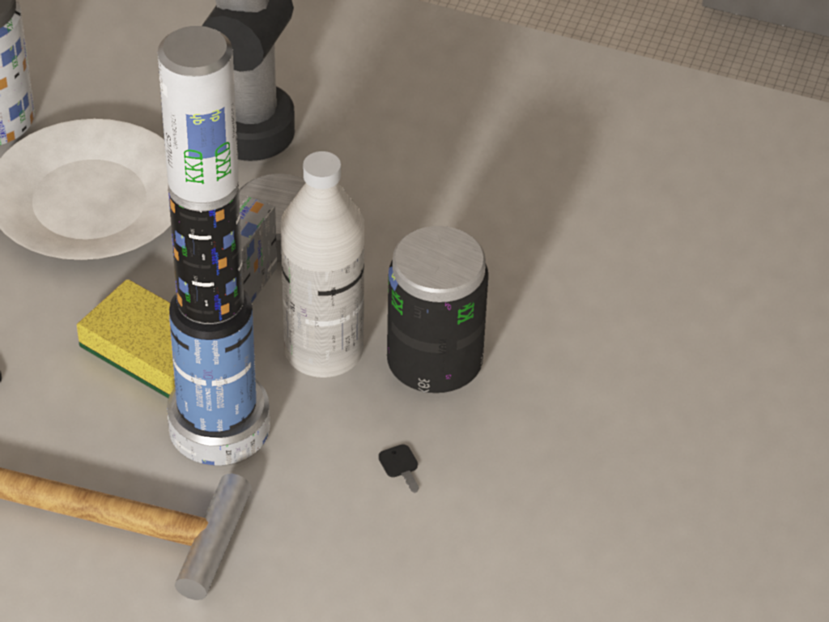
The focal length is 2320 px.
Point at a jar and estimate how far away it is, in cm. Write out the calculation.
Pixel: (436, 309)
Opposite edges: (432, 392), (441, 226)
Apparent size = √((441 − 432)² + (392 − 226)²) = 166 px
True size ≈ 14.6 cm
Depth = focal length × true size / apparent size = 2320 × 14.6 / 166 = 204.0 cm
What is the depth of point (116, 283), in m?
2.066
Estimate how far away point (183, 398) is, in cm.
188.6
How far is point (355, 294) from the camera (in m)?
1.940
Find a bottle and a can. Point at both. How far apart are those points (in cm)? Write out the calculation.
Bottle: at (323, 273), depth ≈ 190.0 cm
Can: at (214, 368), depth ≈ 184.3 cm
Difference across the image ≈ 11.4 cm
Depth difference = 190.0 − 184.3 = 5.7 cm
Distance = √(difference across the image² + depth difference²) = √(11.4² + 5.7²) = 12.7 cm
